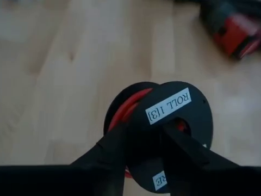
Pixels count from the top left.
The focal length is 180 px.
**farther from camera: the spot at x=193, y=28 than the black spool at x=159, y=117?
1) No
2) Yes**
2)

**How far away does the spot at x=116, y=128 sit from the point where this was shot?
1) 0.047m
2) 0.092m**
2)

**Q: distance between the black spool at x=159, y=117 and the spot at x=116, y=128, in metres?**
0.025m

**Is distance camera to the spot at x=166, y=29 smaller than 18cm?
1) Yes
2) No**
2)

